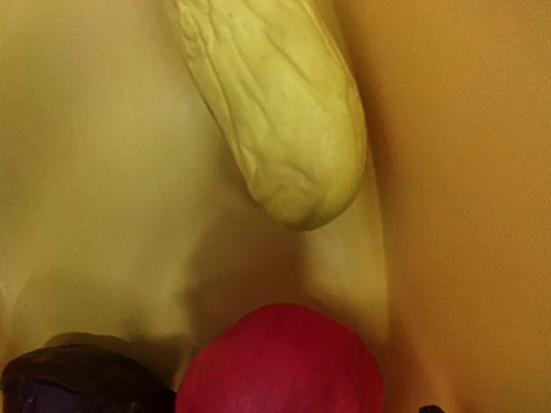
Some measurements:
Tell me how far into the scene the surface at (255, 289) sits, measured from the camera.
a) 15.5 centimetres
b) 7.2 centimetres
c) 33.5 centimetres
a)
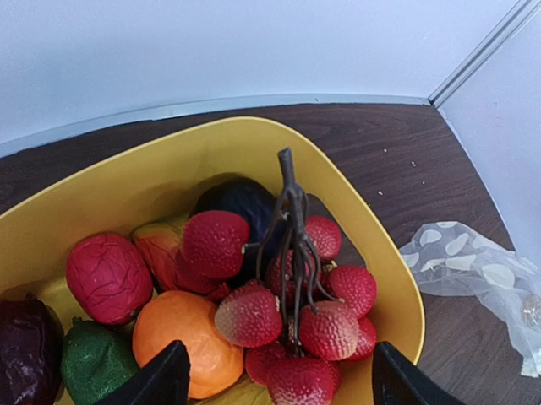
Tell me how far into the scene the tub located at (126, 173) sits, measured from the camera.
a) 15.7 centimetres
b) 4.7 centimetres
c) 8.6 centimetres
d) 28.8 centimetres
a)
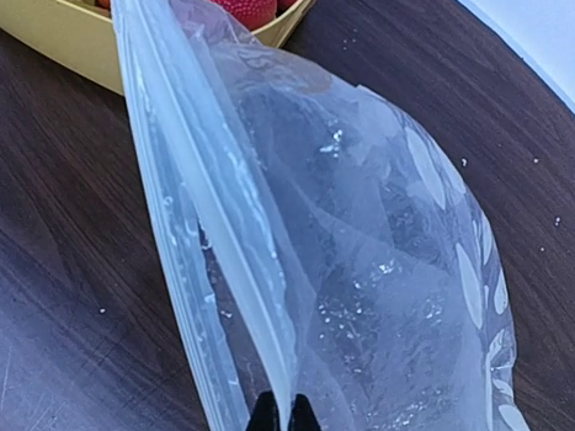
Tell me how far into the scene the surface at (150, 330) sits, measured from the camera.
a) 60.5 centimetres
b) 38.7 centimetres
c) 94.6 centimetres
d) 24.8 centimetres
d)
